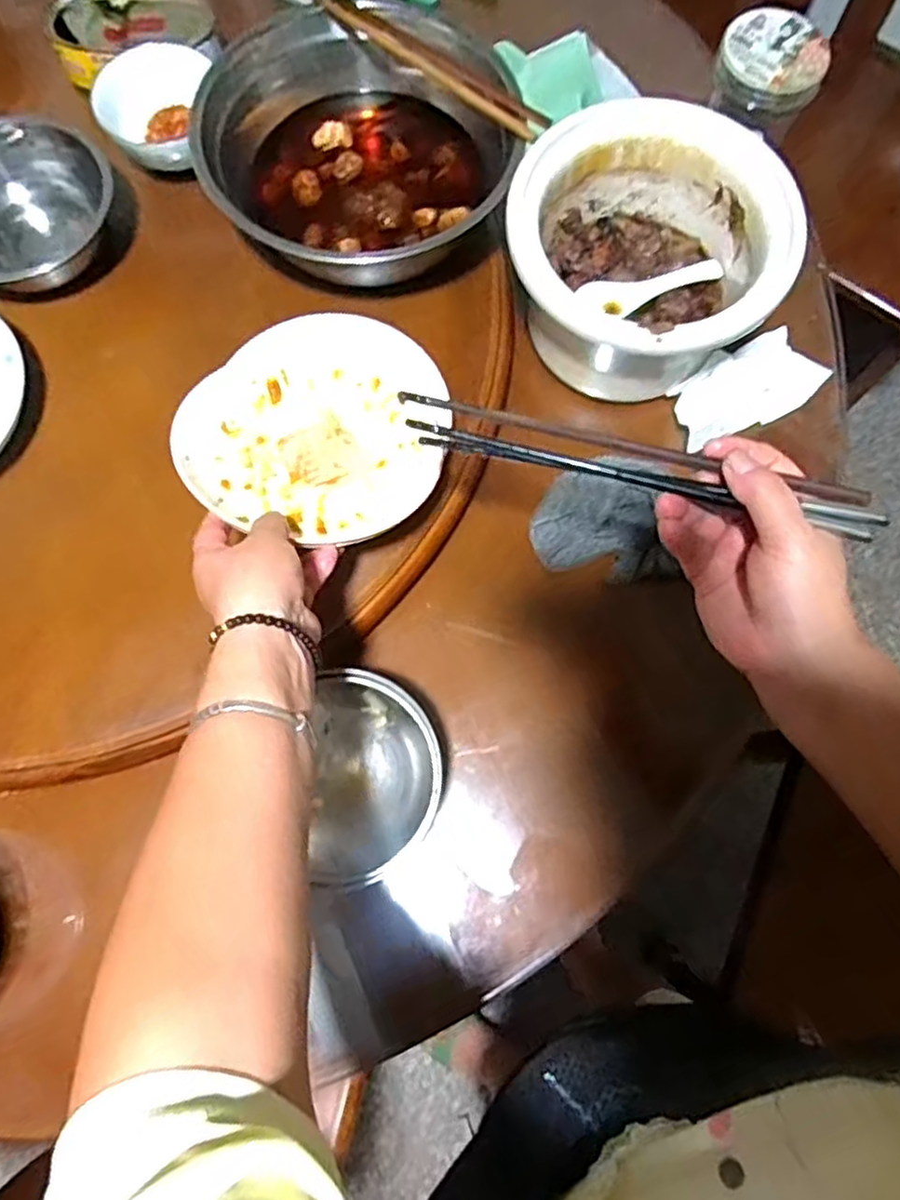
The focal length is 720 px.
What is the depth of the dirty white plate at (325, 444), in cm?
51.4
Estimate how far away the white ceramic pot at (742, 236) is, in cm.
57.8
